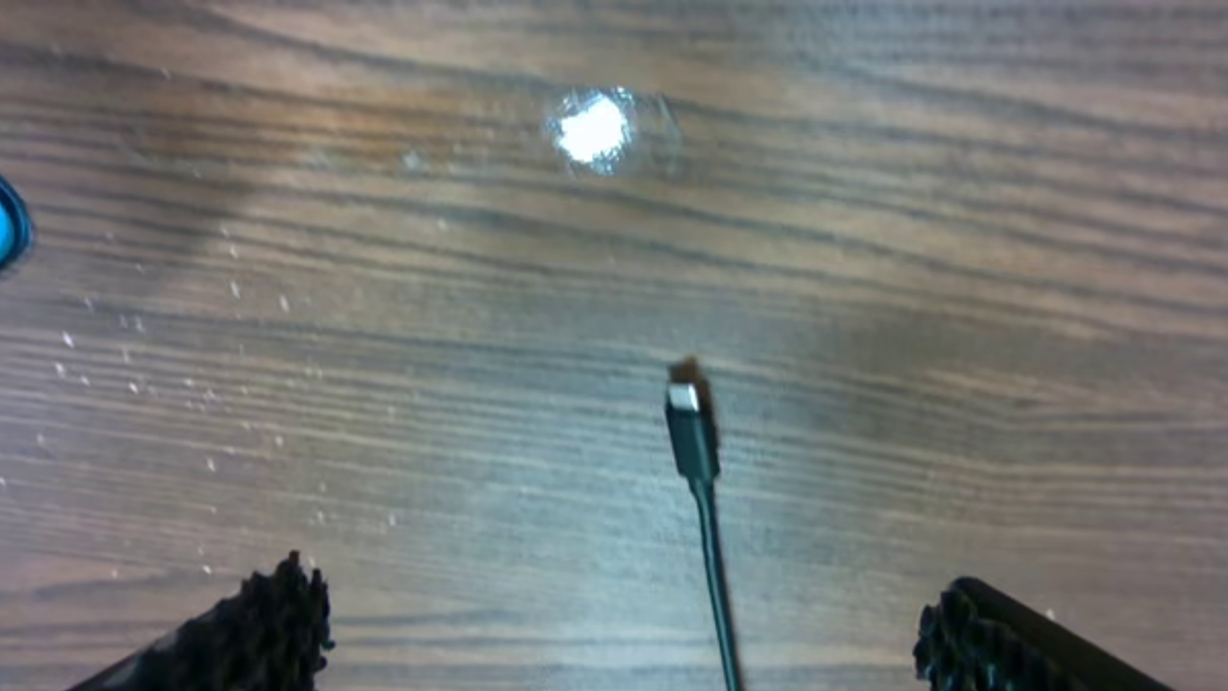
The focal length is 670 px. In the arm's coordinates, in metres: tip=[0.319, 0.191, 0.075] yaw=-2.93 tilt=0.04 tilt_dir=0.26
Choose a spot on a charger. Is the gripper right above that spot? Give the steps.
Charger: at (693, 435)
Going straight down, the gripper lands at: (658, 367)
Offset right in the picture ~ 0.010 m
Offset up in the picture ~ -0.015 m
Picture right, in the arm's axes = (cos(yaw), sin(yaw)) = (cos(-2.93), sin(-2.93)) = (-0.978, -0.210)
Picture up, in the arm's axes = (-sin(yaw), cos(yaw)) = (0.210, -0.978)
Move = offset right * picture right + offset up * picture up = 0.010 * (-0.978, -0.210) + (-0.015) * (0.210, -0.978) = (-0.013, 0.013) m
Target = tip + move = (0.319, 0.191) + (-0.013, 0.013) = (0.306, 0.204) m
Length of the move = sqrt((-0.013)**2 + 0.013**2) = 0.018 m
Lined up (within 0.02 m)? 0.018 < 0.02, so yes
